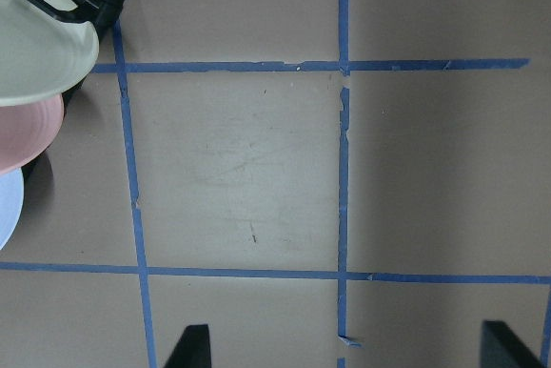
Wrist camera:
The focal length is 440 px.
Do you need to move left to be aligned with the plate at pixel (x=49, y=54)?
(A) Yes
(B) No
(A)
How much more forward travel do the fingers need to be level with the plate at pixel (x=49, y=54)?
(A) 29 cm
(B) 45 cm
(A)
Looking at this wrist-camera photo, should the end effector go up or down to be pointed right at the plate at pixel (x=49, y=54)?
(A) up
(B) down
(A)
